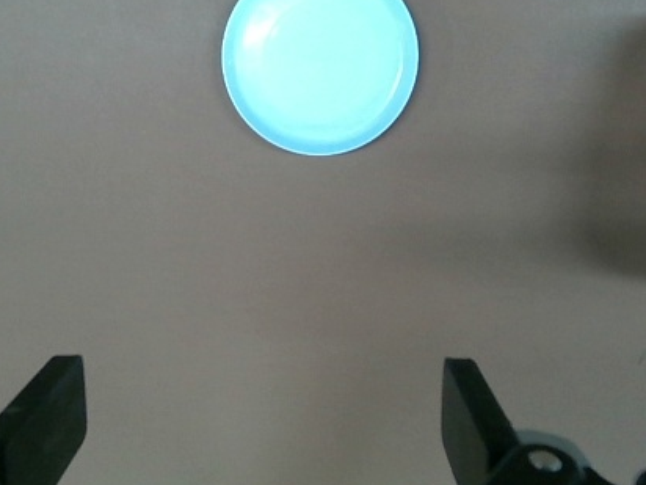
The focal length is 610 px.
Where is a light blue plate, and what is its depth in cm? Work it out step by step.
Position in the image: (320, 57)
Opposite edges: (221, 56), (419, 56)
Span in pixels = 419 - 221 = 198 px
Physical span: about 18.7 cm
Distance from the camera = focal length * physical span / span in pixels = 610 * 18.7 / 198 = 57.6 cm
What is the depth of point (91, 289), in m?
0.640
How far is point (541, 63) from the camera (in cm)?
58.3
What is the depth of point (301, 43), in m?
0.584
